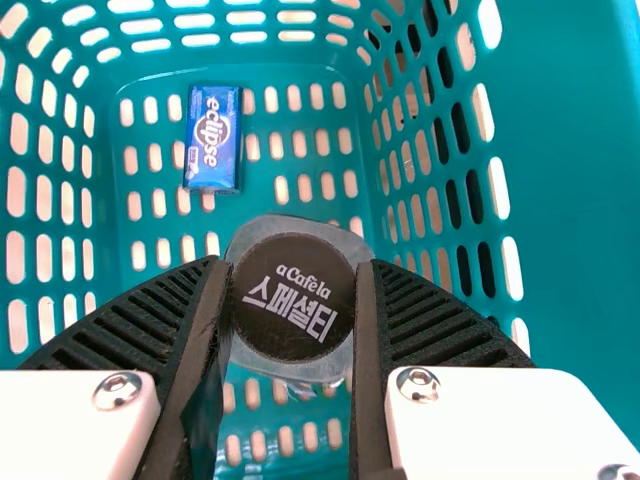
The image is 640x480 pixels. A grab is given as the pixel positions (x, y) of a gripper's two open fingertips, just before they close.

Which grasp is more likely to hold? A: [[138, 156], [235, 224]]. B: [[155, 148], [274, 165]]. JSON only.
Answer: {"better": "B", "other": "slips"}

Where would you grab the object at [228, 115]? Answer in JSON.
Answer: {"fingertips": [[174, 141], [257, 144]]}

